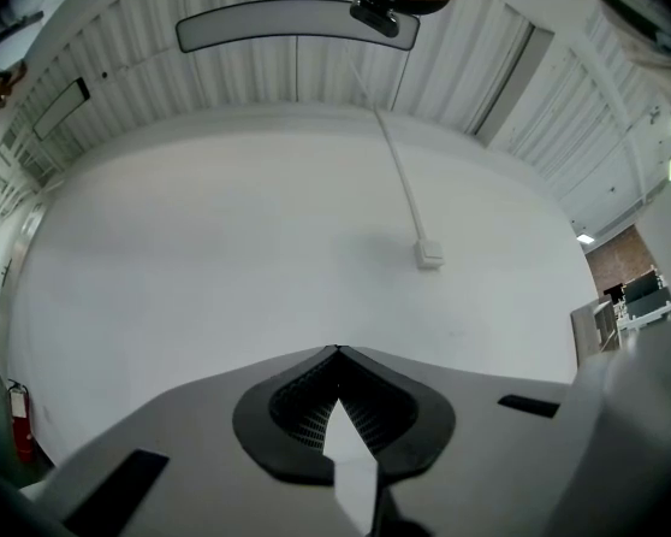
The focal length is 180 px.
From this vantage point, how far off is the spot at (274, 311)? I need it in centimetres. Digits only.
45.6
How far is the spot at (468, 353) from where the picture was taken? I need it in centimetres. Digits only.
45.3
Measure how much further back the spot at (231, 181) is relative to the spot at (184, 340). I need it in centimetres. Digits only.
21.7
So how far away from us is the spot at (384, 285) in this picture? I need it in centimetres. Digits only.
51.1
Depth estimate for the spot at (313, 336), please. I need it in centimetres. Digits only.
44.2
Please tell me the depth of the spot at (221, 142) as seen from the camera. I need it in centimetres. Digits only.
71.8
